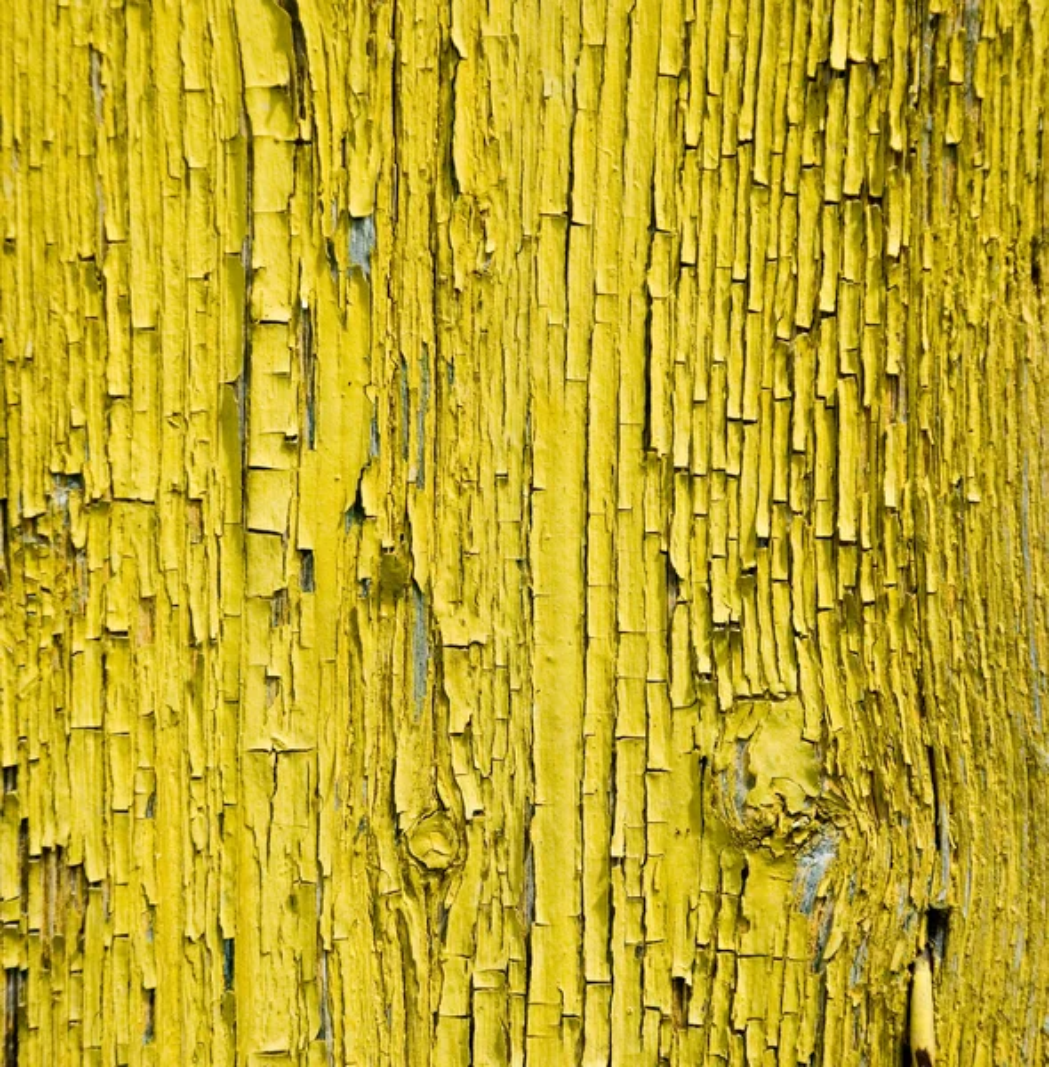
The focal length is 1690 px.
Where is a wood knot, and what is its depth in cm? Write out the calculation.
Location: (768, 776)
Edge pixels: (761, 701), (776, 854)
Apparent size = √((776 - 761)² + (854 - 701)²) = 154 px
True size ≈ 2.5 cm
Depth = focal length × true size / apparent size = 1690 × 2.5 / 154 = 27.4 cm
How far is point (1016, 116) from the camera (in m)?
0.277
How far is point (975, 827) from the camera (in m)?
0.278
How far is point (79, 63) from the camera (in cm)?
27.0
